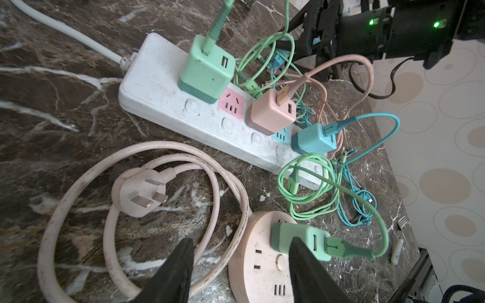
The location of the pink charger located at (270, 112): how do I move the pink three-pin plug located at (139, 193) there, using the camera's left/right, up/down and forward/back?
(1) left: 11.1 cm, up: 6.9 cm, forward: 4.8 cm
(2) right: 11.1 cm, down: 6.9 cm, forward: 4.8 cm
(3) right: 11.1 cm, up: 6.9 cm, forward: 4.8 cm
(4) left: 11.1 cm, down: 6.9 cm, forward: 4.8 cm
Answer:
3
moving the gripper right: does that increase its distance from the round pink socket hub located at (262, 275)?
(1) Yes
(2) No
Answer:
2
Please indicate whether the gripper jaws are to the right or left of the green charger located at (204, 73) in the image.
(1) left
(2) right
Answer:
2
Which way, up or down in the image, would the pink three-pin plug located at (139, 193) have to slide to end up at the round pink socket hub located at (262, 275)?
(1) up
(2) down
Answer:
2
